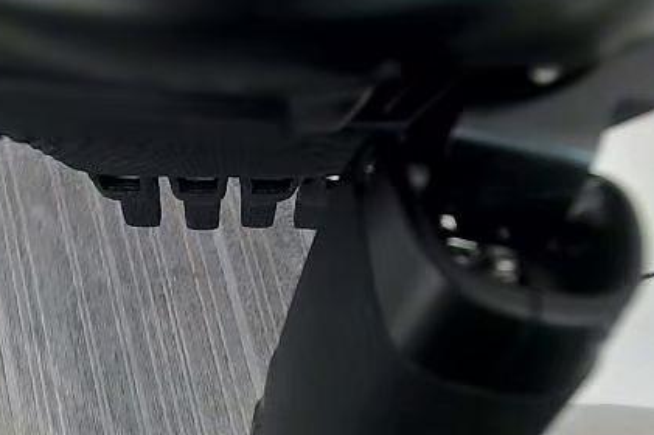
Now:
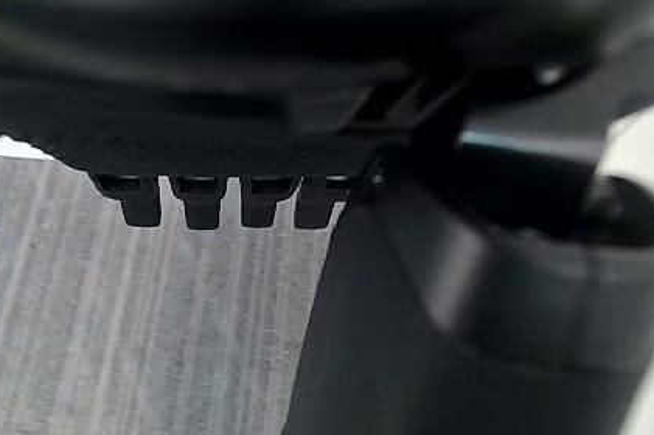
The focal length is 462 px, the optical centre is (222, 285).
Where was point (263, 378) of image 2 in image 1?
[162, 310]
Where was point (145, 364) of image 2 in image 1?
[46, 341]
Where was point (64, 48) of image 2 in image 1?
on the gripper
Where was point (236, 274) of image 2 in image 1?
[103, 220]
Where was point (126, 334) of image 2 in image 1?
[18, 320]
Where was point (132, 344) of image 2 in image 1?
[27, 326]
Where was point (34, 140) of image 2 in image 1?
on the gripper
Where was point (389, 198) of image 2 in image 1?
on the gripper
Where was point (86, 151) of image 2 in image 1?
on the gripper
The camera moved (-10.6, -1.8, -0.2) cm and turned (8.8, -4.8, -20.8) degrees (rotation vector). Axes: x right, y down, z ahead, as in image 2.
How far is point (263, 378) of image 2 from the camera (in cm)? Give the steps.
Match in image 1: (162, 310)
Lens distortion: small
Without the rotation = (162, 310) rotated by (-8.8, 4.8, 20.8) degrees = (182, 364)
Parallax in x = 182 − 263 = -81 px
Pixels from centre = 182 − 222 = -40 px
Depth = (focal length × move right − pixels from centre × move ahead) / parallax = (462 × (-10.6) − (-40) × (-0.2)) / (-81) = (-4897.2 − 8) / (-81) = -4905.2 / (-81) = 60.6 cm
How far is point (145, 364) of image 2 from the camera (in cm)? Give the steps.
Match in image 1: (46, 341)
Lens distortion: small
Without the rotation = (46, 341) rotated by (-8.8, 4.8, 20.8) degrees = (64, 351)
Parallax in x = 64 − 145 = -81 px
Pixels from centre = 64 − 222 = -158 px
Depth = (focal length × move right − pixels from centre × move ahead) / parallax = (462 × (-10.6) − (-158) × (-0.2)) / (-81) = (-4897.2 − 31.6) / (-81) = -4928.8 / (-81) = 60.8 cm
